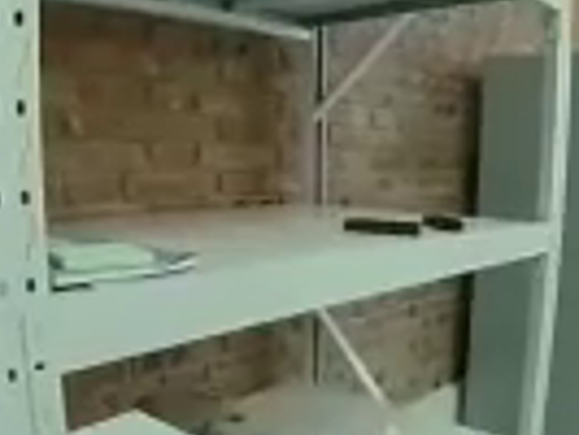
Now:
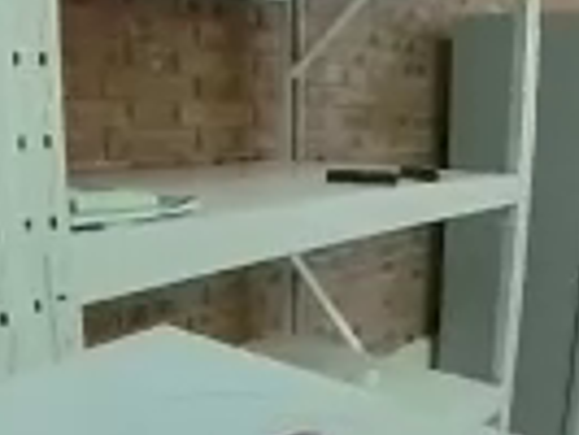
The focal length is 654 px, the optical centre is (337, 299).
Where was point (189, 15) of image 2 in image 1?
[211, 54]
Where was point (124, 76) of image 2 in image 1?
[142, 116]
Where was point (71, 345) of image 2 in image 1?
[50, 419]
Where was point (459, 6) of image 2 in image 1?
[489, 46]
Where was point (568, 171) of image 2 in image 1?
out of view
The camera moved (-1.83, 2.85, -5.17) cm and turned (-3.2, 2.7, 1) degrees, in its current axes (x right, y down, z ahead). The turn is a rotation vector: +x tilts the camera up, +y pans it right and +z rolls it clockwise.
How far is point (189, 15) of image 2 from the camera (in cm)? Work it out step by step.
Match in image 1: (211, 54)
Lens distortion: too large to triangulate
Depth ≈ 133.7 cm
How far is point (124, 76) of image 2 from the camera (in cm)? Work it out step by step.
Match in image 1: (142, 116)
Lens distortion: too large to triangulate
Depth ≈ 124.5 cm
